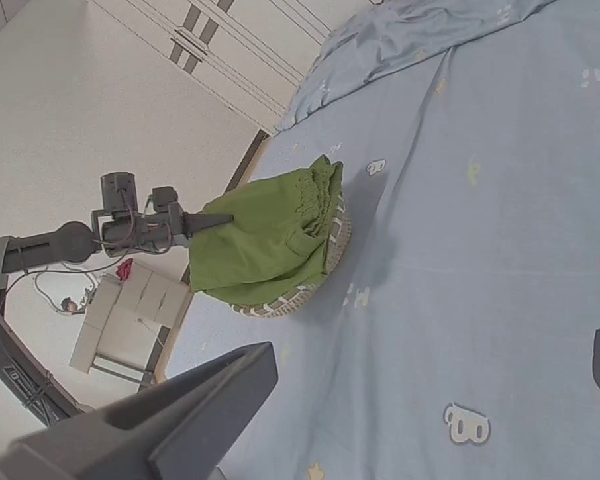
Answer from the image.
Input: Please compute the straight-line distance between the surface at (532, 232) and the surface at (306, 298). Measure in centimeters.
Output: about 33.8cm
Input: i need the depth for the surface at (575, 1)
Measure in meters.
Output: about 0.326m
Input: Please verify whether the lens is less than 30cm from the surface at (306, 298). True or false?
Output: false
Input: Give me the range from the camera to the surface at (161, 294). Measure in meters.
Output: about 3.277m
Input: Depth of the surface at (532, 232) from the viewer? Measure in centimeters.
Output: about 28.7cm
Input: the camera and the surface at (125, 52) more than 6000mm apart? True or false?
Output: false
